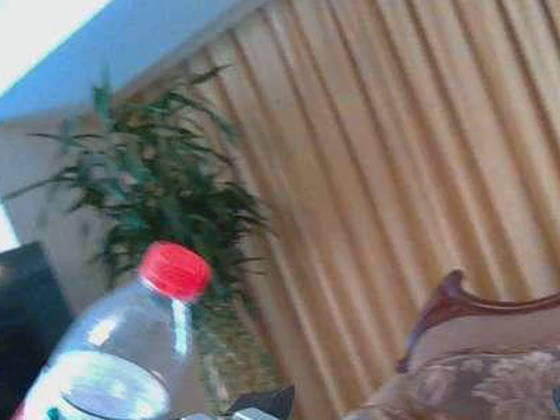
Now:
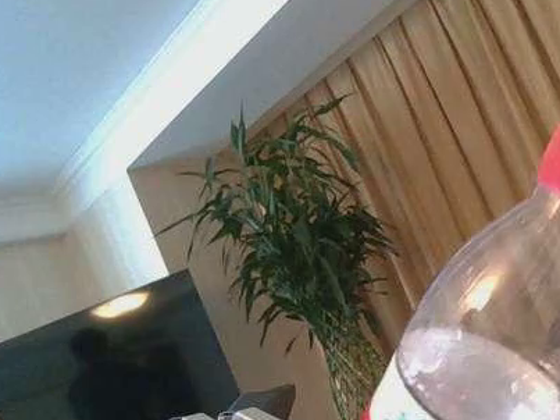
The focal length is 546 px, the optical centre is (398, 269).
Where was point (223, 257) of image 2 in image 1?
[82, 229]
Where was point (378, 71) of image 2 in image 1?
[262, 44]
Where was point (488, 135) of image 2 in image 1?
[371, 119]
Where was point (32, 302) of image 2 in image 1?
out of view
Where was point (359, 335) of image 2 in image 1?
[232, 316]
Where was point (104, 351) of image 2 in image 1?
out of view
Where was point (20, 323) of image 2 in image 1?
out of view
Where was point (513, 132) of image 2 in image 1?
[395, 118]
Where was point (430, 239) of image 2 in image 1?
[310, 221]
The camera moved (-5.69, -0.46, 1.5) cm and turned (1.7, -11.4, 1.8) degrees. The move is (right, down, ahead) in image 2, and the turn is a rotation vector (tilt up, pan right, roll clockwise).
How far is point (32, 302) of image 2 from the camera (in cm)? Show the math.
Same point in image 1: out of view, so can't triangulate
Depth ≈ 303.5 cm
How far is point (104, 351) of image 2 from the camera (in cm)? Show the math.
Same point in image 1: out of view, so can't triangulate
Depth ≈ 239.0 cm
